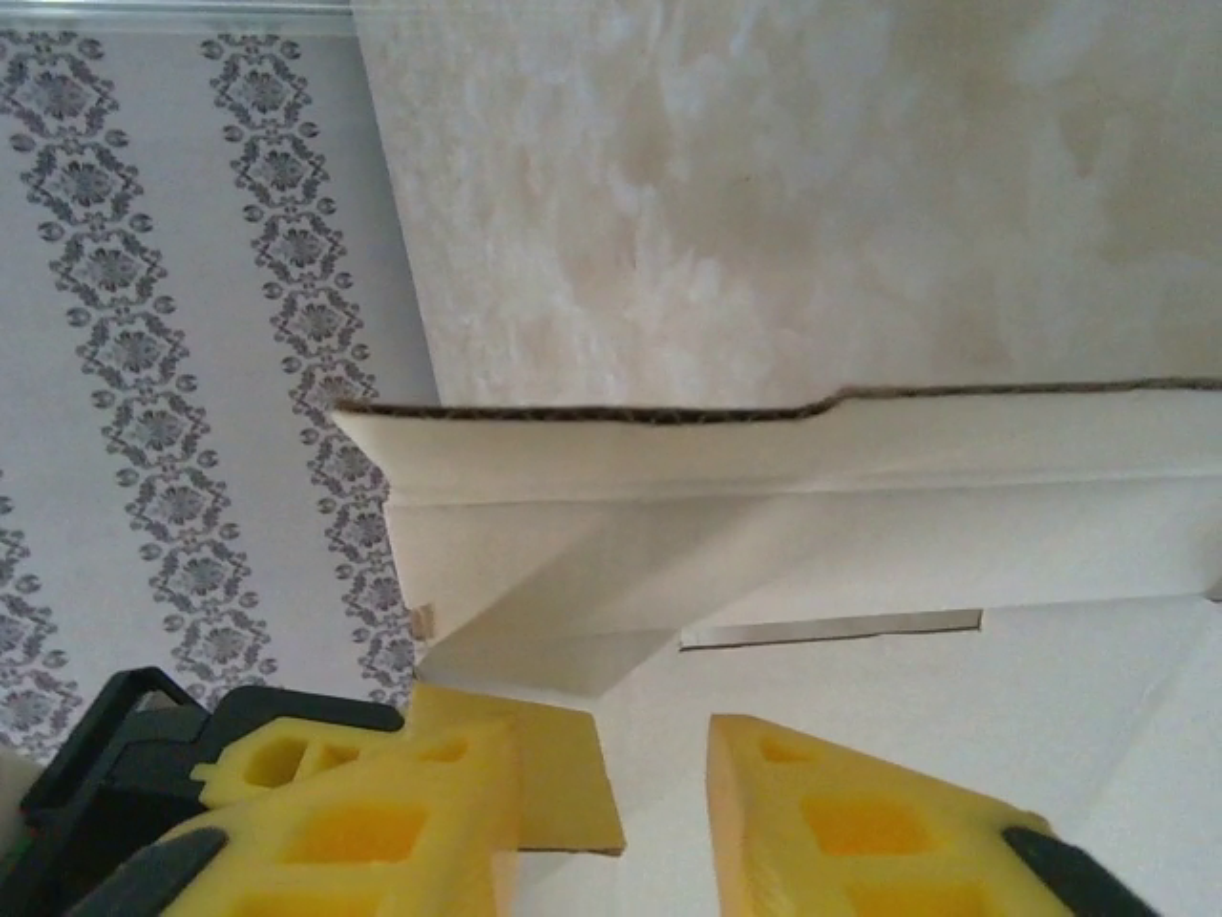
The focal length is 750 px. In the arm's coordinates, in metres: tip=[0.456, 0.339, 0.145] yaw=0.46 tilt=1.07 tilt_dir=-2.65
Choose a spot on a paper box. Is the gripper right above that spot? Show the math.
Paper box: pixel (575, 543)
Spot straight below the gripper: (861, 642)
Offset right in the picture ≈ -0.016 m
Offset up in the picture ≈ 0.020 m
Picture right, in the arm's axes = (cos(yaw), sin(yaw)) = (cos(0.46), sin(0.46)) = (0.896, 0.444)
Picture up, in the arm's axes = (-sin(yaw), cos(yaw)) = (-0.444, 0.896)
Move = offset right · picture right + offset up · picture up = -0.016 · (0.896, 0.444) + 0.020 · (-0.444, 0.896) = (-0.023, 0.011) m
New position = tip + move = (0.456, 0.339) + (-0.023, 0.011) = (0.433, 0.350) m
Distance to move = √((-0.023)² + 0.011²) = 0.025 m
Lined up (within 0.02 m)? 0.025 ≥ 0.02, so no
